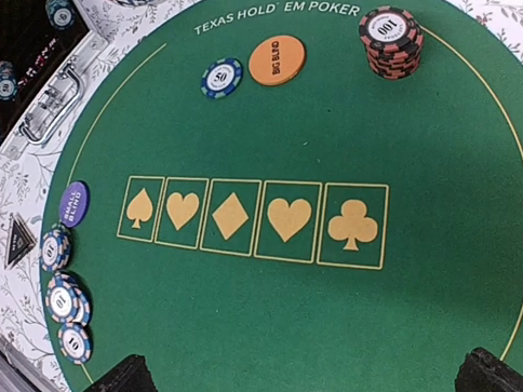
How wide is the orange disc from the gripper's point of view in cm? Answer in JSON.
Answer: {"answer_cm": 4.8}
